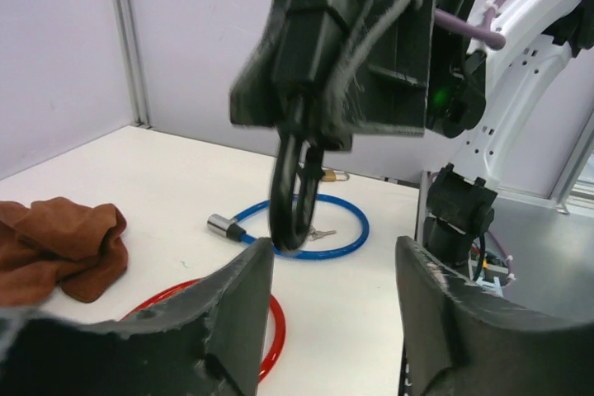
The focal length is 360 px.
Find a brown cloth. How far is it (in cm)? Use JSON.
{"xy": [55, 239], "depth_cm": 40.4}
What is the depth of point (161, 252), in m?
0.503
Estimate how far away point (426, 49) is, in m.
0.161
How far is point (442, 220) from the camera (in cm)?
52.5
